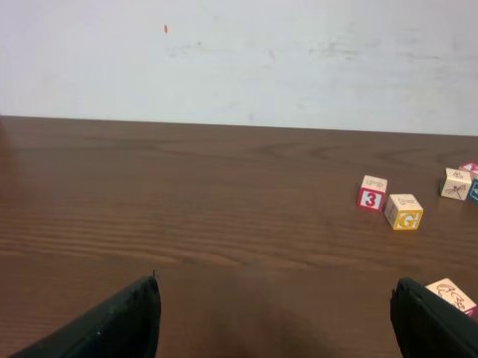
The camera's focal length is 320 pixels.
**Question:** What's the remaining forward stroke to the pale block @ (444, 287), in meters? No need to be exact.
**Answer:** 0.13 m.

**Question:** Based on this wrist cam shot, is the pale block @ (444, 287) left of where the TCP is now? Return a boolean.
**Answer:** False

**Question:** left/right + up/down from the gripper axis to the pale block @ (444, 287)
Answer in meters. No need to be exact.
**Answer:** Right by 0.14 m, down by 0.12 m.

